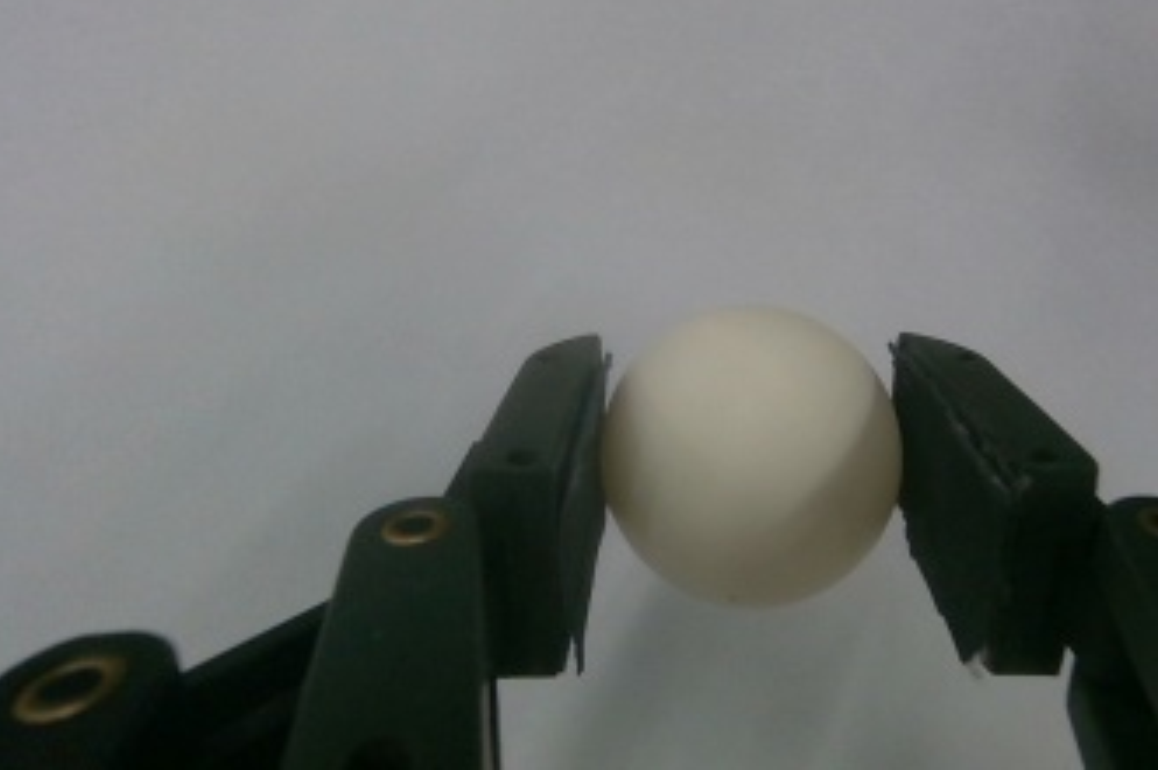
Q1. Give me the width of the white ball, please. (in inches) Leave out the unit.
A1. 1.4

